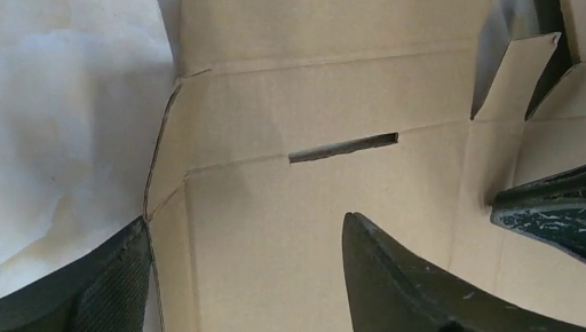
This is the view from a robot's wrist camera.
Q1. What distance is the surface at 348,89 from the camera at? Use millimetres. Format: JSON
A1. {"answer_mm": 187}

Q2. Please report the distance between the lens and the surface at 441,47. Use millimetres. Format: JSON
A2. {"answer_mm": 204}

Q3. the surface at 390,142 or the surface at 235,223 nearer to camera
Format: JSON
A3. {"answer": "surface at 235,223"}

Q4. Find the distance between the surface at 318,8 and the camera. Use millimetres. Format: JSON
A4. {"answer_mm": 168}

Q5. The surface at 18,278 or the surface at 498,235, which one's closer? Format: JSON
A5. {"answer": "surface at 18,278"}

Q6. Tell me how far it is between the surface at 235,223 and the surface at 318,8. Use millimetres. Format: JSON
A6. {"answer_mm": 81}

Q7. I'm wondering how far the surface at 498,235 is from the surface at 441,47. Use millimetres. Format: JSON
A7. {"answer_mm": 106}

